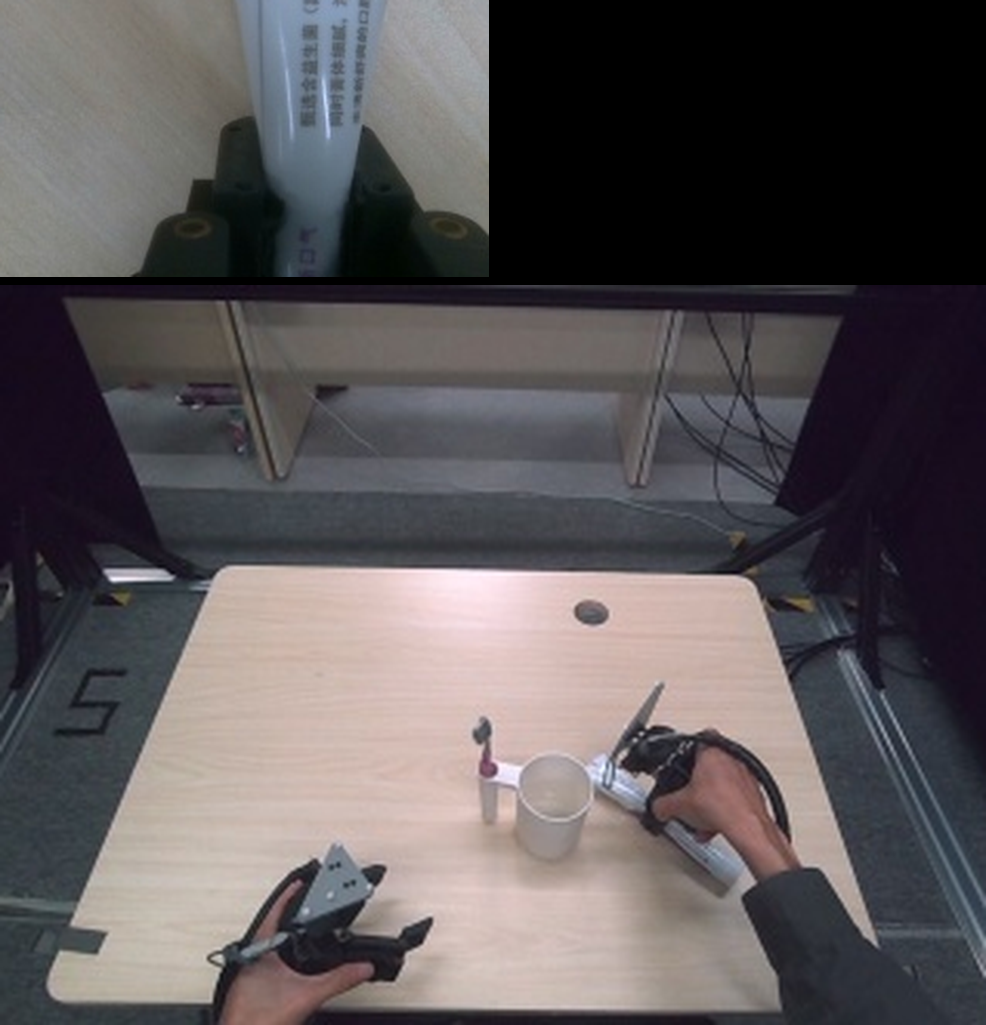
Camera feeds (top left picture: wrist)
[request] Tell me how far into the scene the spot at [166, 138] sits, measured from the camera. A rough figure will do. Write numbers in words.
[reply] five inches
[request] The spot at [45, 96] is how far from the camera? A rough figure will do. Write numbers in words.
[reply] four inches
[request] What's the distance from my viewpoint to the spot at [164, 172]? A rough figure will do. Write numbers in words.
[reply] five inches
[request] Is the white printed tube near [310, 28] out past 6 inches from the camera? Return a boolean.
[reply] false
